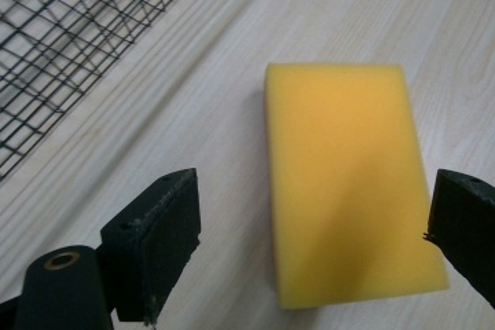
(1) Compute the real length of the yellow sponge. Give it in inches. Number only.
Solution: 4.2
(2) i wonder if the yellow sponge is wider than 4 in
Answer yes or no.
Solution: no
(3) Camera-to-yellow sponge range (inches)? Number only.
Solution: 4.9
